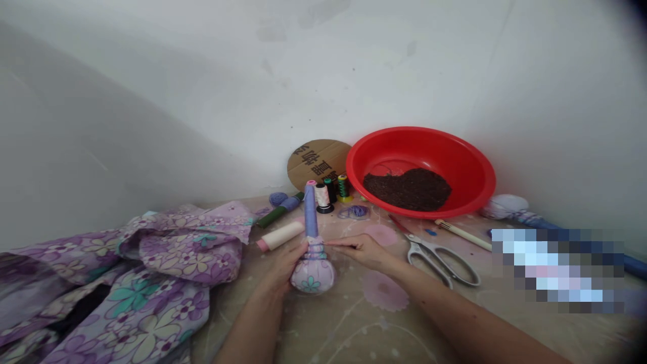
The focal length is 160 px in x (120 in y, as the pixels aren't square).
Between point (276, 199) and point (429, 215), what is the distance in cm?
46.3

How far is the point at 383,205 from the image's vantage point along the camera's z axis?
1.326 ft

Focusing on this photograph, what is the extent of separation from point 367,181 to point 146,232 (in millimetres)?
617

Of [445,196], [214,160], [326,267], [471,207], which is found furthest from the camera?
[214,160]

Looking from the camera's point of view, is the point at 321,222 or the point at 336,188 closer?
the point at 321,222

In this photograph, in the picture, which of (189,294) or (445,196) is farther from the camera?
(445,196)

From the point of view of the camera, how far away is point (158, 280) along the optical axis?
28.2 cm

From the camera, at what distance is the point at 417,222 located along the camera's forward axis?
1.445 ft

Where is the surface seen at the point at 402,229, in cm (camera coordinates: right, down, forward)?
(22.1, 17.3, 41.5)

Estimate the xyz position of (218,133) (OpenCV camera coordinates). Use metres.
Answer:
(-0.363, -0.226, 0.574)

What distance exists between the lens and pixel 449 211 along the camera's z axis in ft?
1.293

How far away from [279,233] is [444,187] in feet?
1.801

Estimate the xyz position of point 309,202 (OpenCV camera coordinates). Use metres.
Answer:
(-0.021, 0.069, 0.379)

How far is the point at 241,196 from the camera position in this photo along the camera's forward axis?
644 mm

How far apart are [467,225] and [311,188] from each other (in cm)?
42.0

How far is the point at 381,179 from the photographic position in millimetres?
575

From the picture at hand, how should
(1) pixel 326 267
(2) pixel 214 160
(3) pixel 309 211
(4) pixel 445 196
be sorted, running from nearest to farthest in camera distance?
(1) pixel 326 267 < (3) pixel 309 211 < (4) pixel 445 196 < (2) pixel 214 160

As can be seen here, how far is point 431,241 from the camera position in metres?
0.368

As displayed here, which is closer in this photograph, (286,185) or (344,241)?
(344,241)

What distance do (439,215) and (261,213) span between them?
1.759 feet

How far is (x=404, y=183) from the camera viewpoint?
551 millimetres

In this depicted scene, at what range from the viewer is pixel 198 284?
0.295m

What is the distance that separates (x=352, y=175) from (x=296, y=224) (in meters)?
0.244
